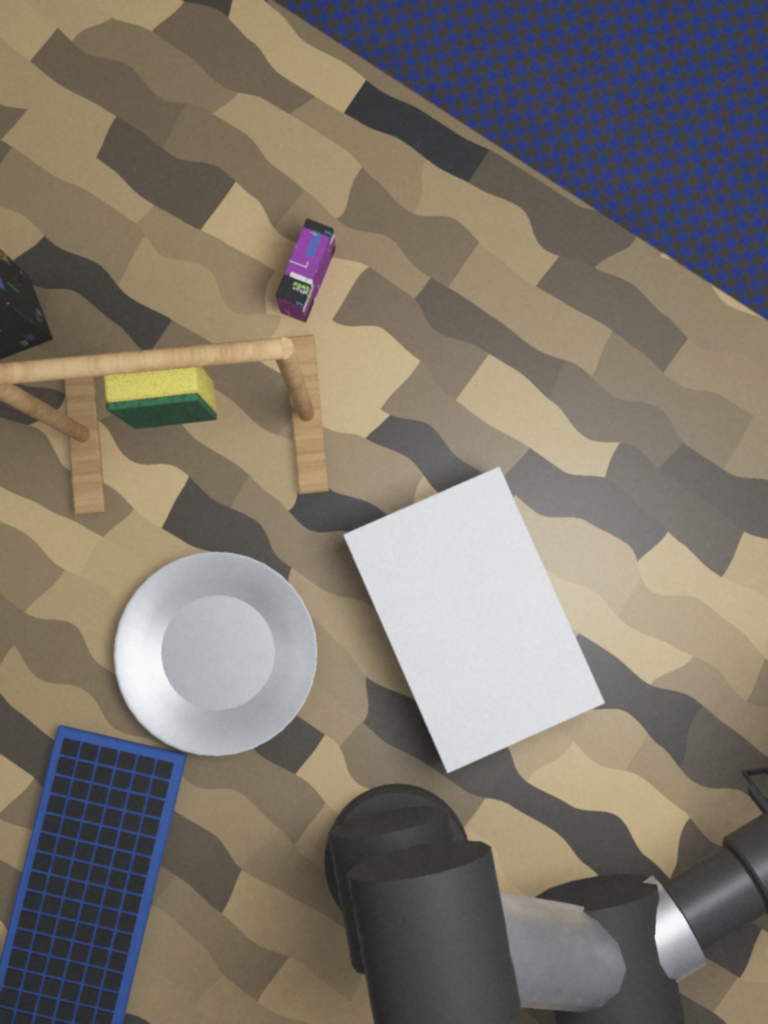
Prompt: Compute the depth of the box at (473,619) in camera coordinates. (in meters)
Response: 1.16 m

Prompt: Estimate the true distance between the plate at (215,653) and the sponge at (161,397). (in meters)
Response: 0.39 m

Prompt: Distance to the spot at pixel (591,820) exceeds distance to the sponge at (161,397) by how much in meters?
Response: 0.31 m

